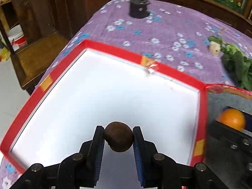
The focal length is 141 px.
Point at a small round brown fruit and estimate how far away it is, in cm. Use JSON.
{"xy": [119, 136], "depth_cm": 11.0}
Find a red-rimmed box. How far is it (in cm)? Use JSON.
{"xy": [113, 51], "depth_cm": 27.0}
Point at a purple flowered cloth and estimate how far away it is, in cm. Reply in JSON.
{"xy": [165, 31], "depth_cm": 37.8}
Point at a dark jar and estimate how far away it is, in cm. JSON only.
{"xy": [139, 8], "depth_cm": 38.8}
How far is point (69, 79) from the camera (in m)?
0.24
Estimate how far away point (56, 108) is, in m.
0.21
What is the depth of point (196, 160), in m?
0.17
